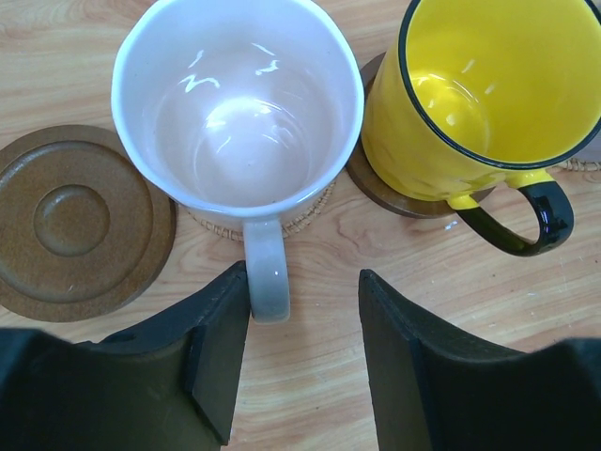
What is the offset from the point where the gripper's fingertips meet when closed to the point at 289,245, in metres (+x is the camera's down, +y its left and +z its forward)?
(-0.009, 0.009, 0.069)

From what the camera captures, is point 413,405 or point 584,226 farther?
point 584,226

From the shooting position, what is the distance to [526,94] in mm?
179

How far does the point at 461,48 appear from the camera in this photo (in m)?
0.190

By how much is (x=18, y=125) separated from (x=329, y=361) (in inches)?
9.03

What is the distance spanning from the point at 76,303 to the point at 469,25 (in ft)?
0.804

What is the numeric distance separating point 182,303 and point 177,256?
0.120 metres

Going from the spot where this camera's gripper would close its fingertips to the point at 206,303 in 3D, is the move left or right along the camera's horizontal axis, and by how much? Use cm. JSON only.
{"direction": "left", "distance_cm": 2.6}

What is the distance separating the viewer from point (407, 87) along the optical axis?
136 millimetres

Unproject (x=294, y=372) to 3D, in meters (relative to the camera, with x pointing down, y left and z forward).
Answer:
(0.083, 0.007, 0.210)

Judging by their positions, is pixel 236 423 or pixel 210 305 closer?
pixel 210 305

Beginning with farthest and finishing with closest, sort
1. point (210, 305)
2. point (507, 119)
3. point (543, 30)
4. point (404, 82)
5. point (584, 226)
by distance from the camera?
point (584, 226) → point (507, 119) → point (543, 30) → point (404, 82) → point (210, 305)

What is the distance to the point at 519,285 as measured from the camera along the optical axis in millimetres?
227

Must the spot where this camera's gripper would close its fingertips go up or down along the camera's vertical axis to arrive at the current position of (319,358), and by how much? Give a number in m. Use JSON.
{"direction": "down", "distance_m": 0.057}

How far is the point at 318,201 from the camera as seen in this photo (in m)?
0.220

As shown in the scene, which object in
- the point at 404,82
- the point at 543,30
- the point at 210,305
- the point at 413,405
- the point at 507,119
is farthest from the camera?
the point at 507,119

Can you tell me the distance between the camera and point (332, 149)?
0.473 feet

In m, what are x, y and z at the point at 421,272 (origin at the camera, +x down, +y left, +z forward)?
(0.027, -0.070, 0.223)

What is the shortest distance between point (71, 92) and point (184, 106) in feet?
0.335

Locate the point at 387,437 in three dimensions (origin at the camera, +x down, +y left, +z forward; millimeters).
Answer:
(54, -21, 94)

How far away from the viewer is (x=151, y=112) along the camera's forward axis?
0.145m

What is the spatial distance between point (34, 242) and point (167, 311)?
0.155 meters

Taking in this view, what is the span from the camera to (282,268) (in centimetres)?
13.3

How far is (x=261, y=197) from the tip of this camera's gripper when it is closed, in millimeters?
66

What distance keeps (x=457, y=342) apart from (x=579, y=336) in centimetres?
21.9

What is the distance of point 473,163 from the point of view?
13.9 cm

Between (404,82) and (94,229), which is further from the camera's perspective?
(94,229)
